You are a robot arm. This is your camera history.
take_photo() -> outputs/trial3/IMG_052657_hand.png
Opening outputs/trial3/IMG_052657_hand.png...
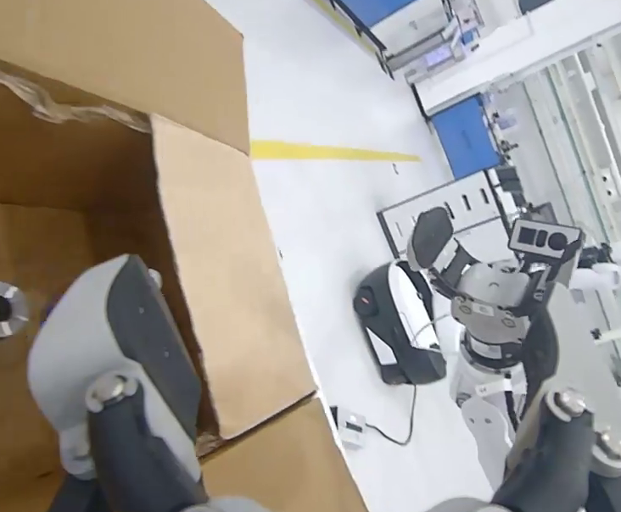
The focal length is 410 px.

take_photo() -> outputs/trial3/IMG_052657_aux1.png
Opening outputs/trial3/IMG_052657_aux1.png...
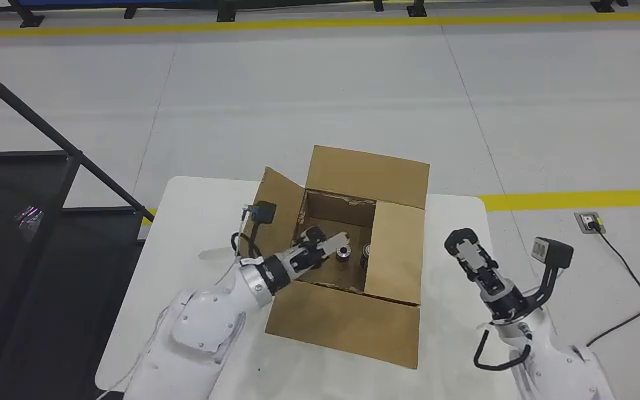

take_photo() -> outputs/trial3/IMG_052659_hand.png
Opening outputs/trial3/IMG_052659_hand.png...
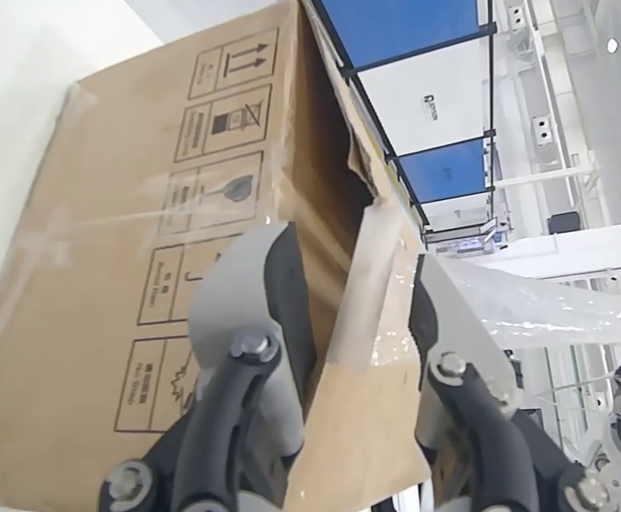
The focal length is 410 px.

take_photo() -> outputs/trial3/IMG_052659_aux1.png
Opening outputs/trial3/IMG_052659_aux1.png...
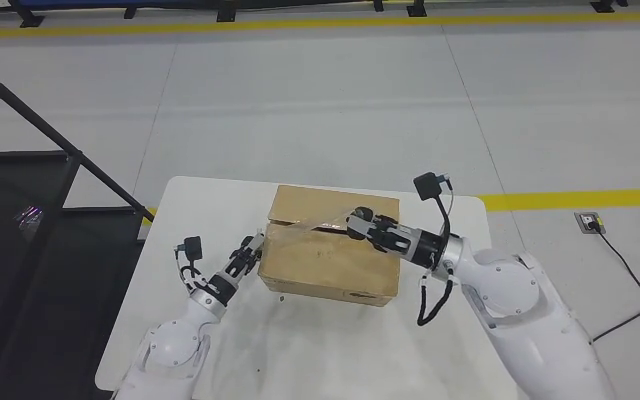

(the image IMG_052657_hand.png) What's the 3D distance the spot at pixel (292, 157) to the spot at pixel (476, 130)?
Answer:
About 6.19m.
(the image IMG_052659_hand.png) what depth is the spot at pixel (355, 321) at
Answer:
Its depth is about 0.14m.
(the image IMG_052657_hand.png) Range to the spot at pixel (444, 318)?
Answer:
Approximately 2.23m.
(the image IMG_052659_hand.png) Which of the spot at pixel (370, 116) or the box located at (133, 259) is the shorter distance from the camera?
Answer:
The box located at (133, 259) is closer to the camera.
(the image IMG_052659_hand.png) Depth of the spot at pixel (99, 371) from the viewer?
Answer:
0.15m from the camera.
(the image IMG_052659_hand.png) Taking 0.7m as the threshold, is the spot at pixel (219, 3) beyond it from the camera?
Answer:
Yes
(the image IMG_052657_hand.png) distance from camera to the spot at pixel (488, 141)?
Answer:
Looks like 7.24m.
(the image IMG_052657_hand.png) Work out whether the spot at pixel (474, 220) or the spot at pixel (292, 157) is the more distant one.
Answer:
Looks like the spot at pixel (474, 220).
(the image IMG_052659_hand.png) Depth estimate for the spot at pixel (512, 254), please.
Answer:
Looks like 6.99m.
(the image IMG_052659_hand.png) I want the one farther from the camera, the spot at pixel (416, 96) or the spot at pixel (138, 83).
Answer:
The spot at pixel (416, 96) is the farther one.
